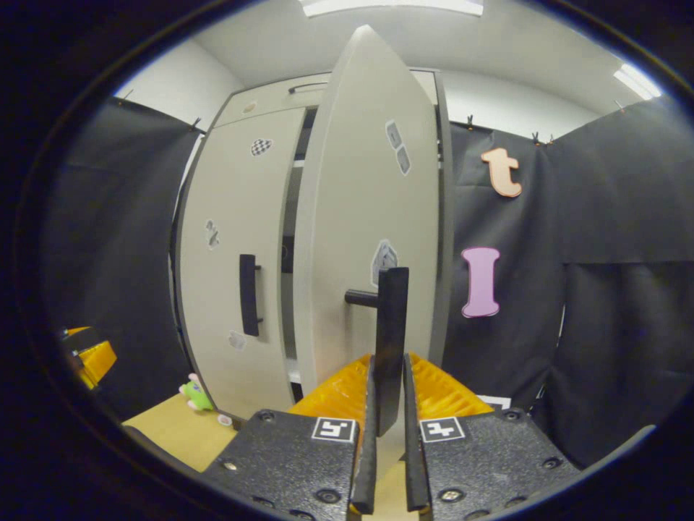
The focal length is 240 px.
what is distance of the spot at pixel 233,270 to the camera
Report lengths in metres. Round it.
The camera is 0.38 metres from the spot at pixel 233,270.
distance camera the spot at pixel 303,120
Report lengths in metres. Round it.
0.38 metres, roughly.
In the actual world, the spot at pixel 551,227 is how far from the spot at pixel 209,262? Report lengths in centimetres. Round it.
roughly 125 centimetres
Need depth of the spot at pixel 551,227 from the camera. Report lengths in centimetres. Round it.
74 centimetres, roughly.
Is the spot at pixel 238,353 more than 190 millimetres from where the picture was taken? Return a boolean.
True
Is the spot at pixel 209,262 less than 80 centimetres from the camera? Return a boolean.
True
